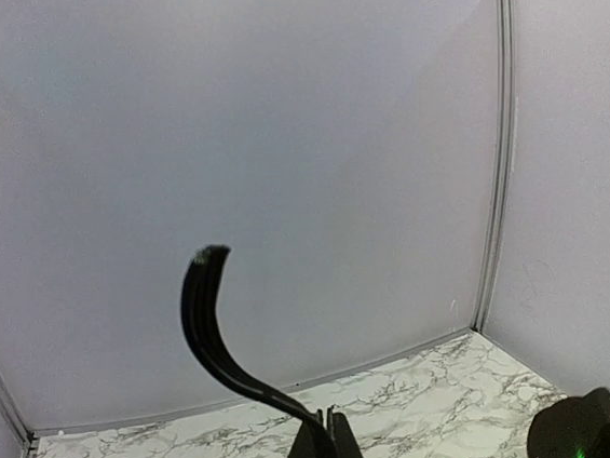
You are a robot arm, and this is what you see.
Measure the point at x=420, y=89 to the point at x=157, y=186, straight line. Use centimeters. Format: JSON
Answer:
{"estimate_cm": 53.3}
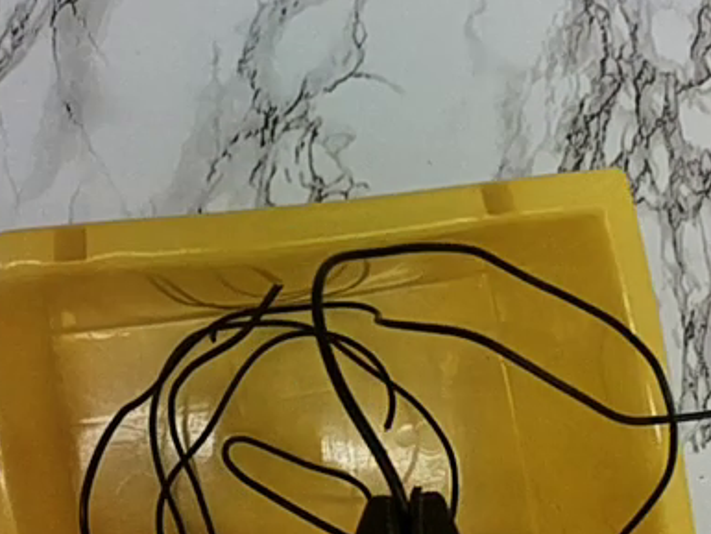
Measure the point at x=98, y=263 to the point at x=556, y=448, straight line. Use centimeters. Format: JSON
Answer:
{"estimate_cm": 13.1}
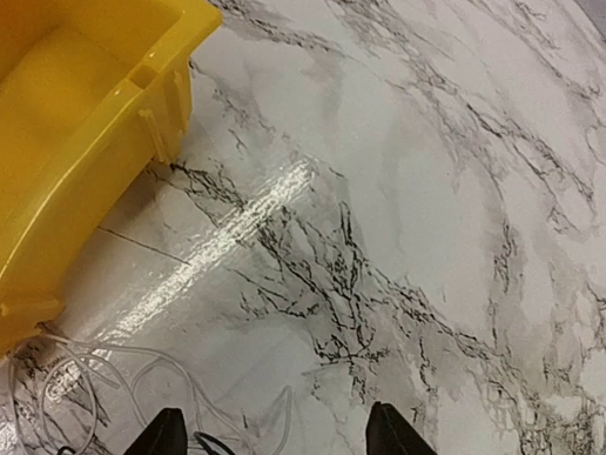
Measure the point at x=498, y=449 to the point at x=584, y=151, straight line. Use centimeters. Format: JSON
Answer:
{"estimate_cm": 21.6}
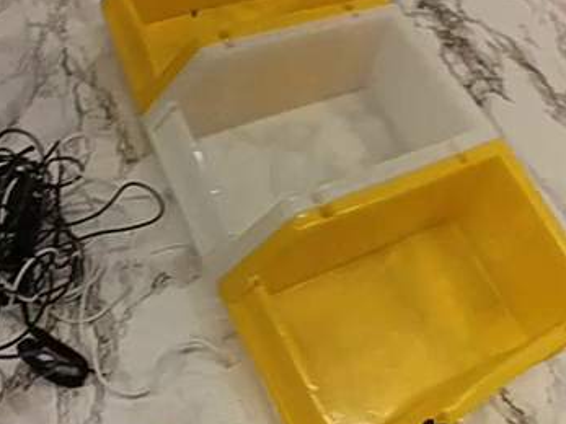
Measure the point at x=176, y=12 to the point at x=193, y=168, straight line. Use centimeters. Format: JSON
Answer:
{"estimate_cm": 17.4}
